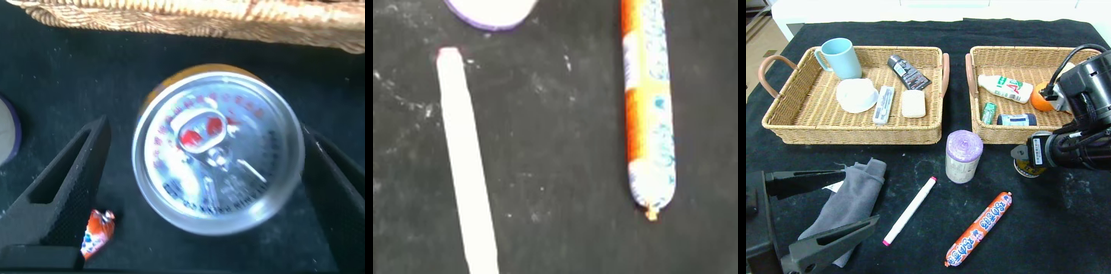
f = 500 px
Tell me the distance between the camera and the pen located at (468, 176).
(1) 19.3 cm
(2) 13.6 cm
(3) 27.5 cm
3
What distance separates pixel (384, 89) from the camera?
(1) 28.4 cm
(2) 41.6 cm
1
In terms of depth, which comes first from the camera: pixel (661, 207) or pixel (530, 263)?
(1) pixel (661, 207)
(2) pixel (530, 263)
2
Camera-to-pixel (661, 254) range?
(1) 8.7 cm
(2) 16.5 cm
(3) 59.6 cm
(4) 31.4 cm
4
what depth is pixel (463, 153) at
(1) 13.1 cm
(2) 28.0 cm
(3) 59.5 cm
2
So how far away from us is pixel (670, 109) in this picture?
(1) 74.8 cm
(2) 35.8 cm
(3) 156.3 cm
2
